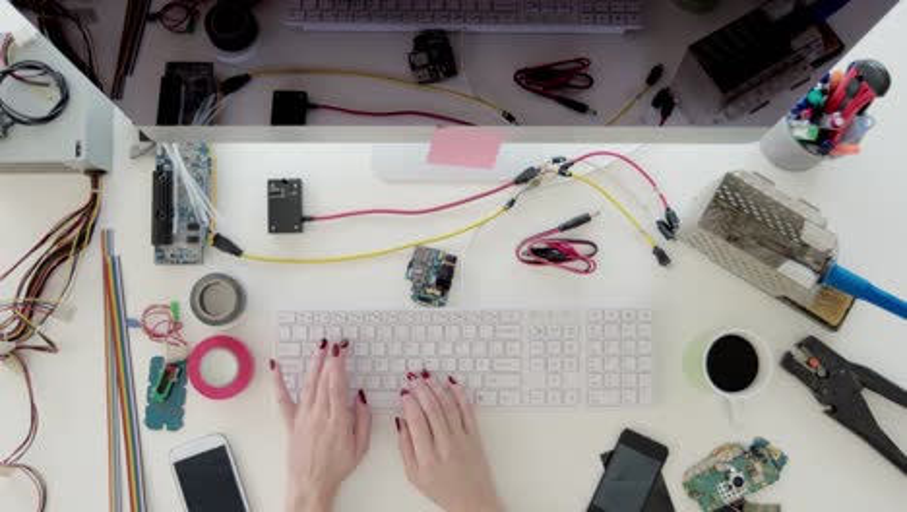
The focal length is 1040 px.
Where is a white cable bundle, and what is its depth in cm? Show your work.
Pixel: (190, 187)
Opposite edges: (167, 144), (212, 224)
Size in the image = sqrt((212 - 167)^2 + (224 - 144)^2) = 92 px
Physical size ≈ 10.5 cm
Depth = focal length * physical size / size in the image = 1040 * 10.5 / 92 = 118.7 cm
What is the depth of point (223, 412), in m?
1.186
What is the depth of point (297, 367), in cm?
118.5
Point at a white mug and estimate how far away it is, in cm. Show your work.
Pixel: (754, 383)
Opposite edges: (733, 425), (747, 332)
Size in the image = sqrt((747 - 733)^2 + (425 - 332)^2) = 94 px
Physical size ≈ 10.5 cm
Depth = focal length * physical size / size in the image = 1040 * 10.5 / 94 = 116.2 cm
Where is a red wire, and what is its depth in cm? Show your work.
Pixel: (411, 210)
Opposite edges: (309, 220), (512, 185)
Size in the image = sqrt((512 - 309)^2 + (220 - 185)^2) = 206 px
Physical size ≈ 24.0 cm
Depth = focal length * physical size / size in the image = 1040 * 24.0 / 206 = 121.2 cm
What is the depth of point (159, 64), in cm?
94.9
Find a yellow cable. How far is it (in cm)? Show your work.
Pixel: (378, 251)
Opposite edges: (241, 256), (508, 208)
Size in the image = sqrt((508 - 241)^2 + (256 - 208)^2) = 271 px
Physical size ≈ 31.5 cm
Depth = focal length * physical size / size in the image = 1040 * 31.5 / 271 = 120.9 cm
